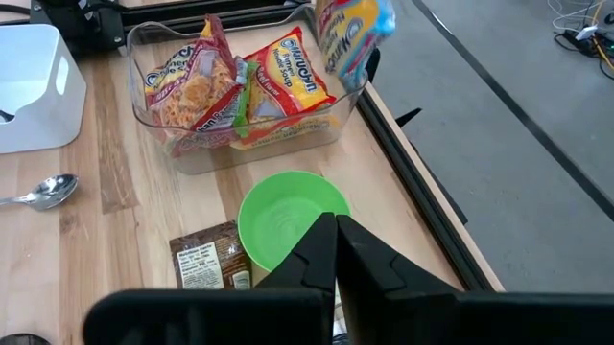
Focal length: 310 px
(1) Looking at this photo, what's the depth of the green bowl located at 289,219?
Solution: Approximately 0.371m.
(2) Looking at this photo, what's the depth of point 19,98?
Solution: Approximately 0.424m.
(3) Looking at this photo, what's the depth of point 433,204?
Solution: Approximately 0.384m.
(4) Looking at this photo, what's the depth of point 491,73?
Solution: Approximately 1.970m.
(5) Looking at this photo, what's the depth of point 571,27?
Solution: Approximately 2.298m.
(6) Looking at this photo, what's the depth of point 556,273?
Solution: Approximately 1.307m.
